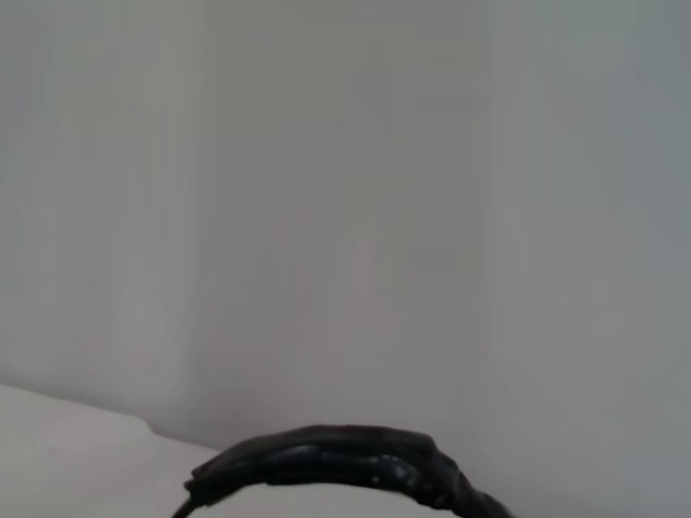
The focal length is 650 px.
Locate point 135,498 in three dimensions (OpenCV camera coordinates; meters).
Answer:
(-0.151, 0.166, 0.460)

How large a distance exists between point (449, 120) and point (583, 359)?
0.187 meters

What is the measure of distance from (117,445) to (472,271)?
0.330 meters

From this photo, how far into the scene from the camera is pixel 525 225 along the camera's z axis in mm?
445

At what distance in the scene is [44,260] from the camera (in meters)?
0.686

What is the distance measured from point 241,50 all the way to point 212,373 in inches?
11.10

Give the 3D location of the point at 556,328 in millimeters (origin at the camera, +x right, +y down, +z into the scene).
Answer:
(137, 46, 443)

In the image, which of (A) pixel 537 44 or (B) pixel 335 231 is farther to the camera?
(B) pixel 335 231

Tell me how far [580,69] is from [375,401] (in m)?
0.281

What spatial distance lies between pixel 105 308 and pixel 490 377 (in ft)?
1.277

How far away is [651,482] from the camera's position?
0.424 meters

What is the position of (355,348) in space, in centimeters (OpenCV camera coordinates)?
(0.2, 6.9, 51.7)

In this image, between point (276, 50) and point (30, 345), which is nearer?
point (276, 50)

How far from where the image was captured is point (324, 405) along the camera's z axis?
21.11 inches

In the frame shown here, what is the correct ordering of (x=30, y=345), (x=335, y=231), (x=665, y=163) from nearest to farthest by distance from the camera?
(x=665, y=163)
(x=335, y=231)
(x=30, y=345)

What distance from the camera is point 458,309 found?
0.474m

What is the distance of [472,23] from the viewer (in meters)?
0.448

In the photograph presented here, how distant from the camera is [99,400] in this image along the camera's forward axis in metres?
0.662

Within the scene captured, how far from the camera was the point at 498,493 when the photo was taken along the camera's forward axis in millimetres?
473

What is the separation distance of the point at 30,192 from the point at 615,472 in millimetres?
604

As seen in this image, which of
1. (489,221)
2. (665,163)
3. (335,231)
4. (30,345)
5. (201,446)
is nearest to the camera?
(665,163)

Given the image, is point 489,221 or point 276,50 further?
point 276,50

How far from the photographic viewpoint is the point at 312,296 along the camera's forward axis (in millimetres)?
532
